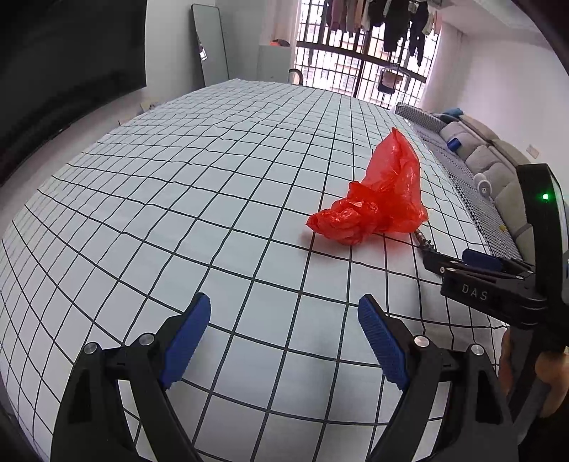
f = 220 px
- What's the depth of the spot at pixel (236, 77) in this frame? Use cm.
- 178.7 cm
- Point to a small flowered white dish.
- small flowered white dish not found
- How far back from the lens is the spot at pixel (178, 328)? Use cm.
- 8.0 cm
- Point to the checked cloth.
- (177, 198)
